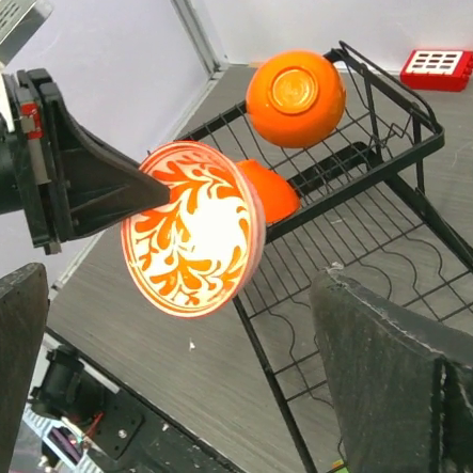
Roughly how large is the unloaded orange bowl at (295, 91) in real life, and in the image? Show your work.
Actual size: about 11.3 cm
Edges: (246, 99), (345, 99)
Size in the image = 345 - 246 = 99 px
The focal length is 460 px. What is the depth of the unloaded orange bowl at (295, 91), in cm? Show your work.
Depth = focal length * actual size / size in the image = 460 * 11.3 / 99 = 52.5 cm
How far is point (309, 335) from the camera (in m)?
0.61
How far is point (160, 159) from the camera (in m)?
0.32
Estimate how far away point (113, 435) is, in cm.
65.4
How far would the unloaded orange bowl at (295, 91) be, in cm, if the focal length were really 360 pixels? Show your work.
Depth = focal length * actual size / size in the image = 360 * 11.3 / 99 = 41.1 cm
